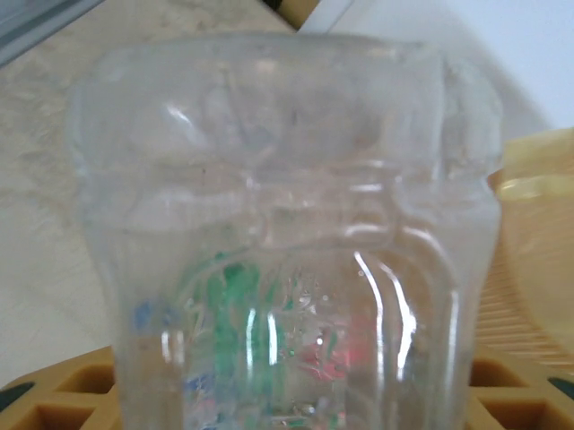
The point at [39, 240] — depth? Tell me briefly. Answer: About 0.274 meters.
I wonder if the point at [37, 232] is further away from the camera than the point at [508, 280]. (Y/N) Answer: Y.
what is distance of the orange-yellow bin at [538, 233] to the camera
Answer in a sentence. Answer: The depth is 0.217 meters.
